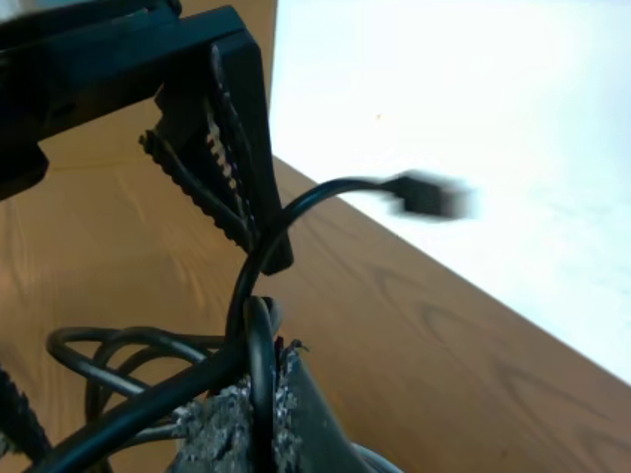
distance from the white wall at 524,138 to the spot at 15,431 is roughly 23 inches
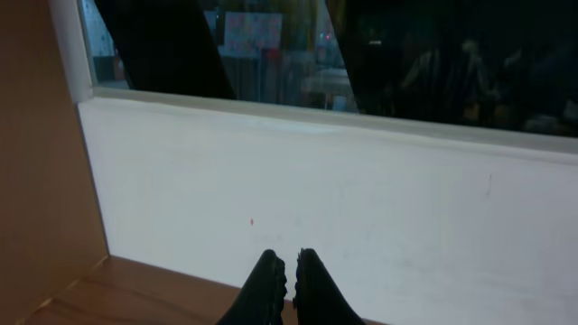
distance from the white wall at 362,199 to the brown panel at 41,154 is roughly 22 inches
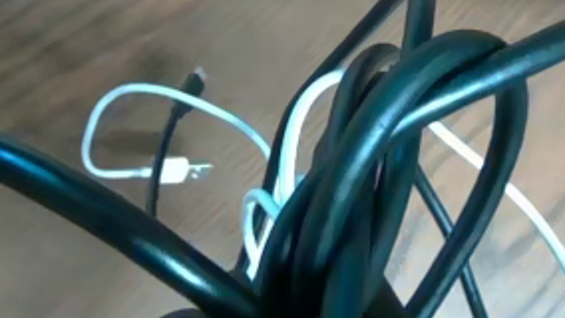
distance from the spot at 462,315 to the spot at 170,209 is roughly 7 inches
